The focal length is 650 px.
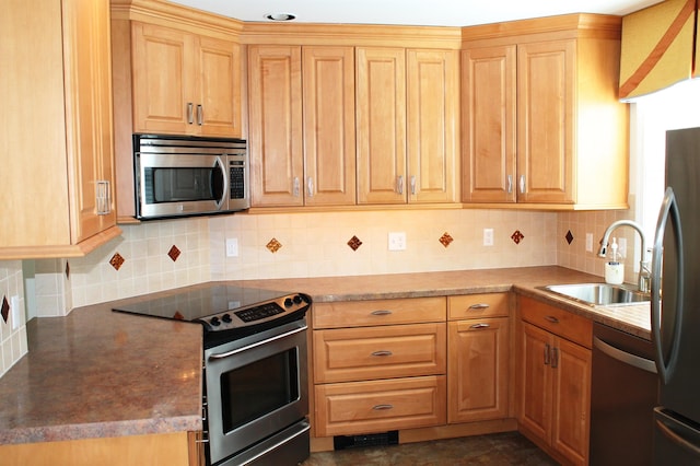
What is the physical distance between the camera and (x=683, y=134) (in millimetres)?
2123

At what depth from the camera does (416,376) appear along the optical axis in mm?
3584

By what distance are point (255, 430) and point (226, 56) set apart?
1.91m

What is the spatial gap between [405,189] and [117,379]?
2.07 m

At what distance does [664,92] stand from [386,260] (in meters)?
1.81

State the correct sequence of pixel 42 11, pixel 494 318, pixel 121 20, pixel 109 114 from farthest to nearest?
pixel 494 318 → pixel 121 20 → pixel 109 114 → pixel 42 11

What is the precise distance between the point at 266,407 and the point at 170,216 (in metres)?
1.04

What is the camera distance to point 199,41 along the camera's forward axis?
329 centimetres

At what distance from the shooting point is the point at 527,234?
4.24m

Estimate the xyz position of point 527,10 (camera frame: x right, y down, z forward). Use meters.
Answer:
(0.92, -1.15, 3.34)

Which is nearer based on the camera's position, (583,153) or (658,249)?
(658,249)

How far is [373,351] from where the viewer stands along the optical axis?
3.52 metres

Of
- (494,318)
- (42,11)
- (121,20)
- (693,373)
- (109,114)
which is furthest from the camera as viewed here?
(494,318)

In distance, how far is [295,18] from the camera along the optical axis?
3.42m

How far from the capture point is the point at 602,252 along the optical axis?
3.05 meters

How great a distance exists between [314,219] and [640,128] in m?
1.90

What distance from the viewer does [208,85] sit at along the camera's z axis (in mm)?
3334

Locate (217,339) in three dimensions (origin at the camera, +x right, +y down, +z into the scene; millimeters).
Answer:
(-577, 463, 2811)

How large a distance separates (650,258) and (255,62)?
231 centimetres

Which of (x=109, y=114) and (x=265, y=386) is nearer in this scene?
(x=109, y=114)

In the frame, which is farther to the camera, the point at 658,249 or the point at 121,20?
the point at 121,20

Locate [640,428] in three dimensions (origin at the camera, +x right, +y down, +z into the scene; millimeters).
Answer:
(1163, 782, 2594)

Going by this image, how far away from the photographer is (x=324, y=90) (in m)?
3.59
